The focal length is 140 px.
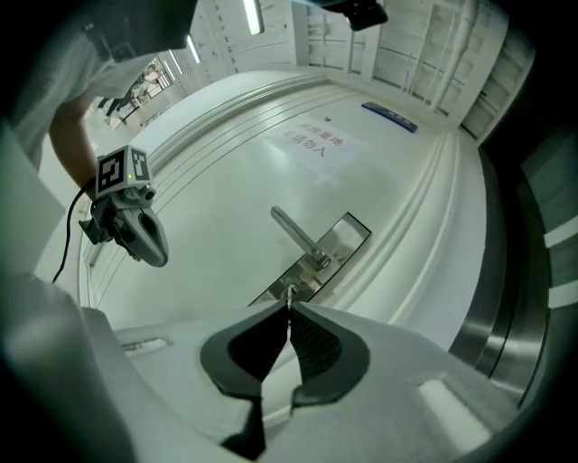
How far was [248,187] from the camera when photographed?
1.096 ft

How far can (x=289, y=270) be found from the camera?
0.246 metres

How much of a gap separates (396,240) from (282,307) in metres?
0.237

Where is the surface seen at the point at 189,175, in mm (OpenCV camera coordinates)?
(-352, -195, 392)

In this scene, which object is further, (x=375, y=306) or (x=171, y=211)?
(x=171, y=211)

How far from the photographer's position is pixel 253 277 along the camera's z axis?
0.824ft

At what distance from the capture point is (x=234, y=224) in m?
0.299

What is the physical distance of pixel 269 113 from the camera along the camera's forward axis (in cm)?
49.0

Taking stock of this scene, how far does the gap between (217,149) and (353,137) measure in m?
0.484

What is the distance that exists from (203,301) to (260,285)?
13.5 cm

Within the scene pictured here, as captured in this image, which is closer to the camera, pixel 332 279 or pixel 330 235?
pixel 332 279

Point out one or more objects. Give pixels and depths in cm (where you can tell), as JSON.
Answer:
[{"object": "plate", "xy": [339, 237], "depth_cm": 25.9}, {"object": "key", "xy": [289, 297]}]

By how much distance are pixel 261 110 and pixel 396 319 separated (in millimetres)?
844

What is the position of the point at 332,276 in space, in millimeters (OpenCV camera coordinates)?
(77, 81, 233)

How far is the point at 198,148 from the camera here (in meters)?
0.452

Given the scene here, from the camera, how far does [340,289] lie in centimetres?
21.2

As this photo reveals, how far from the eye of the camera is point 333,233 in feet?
0.864

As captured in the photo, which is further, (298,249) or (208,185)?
(208,185)
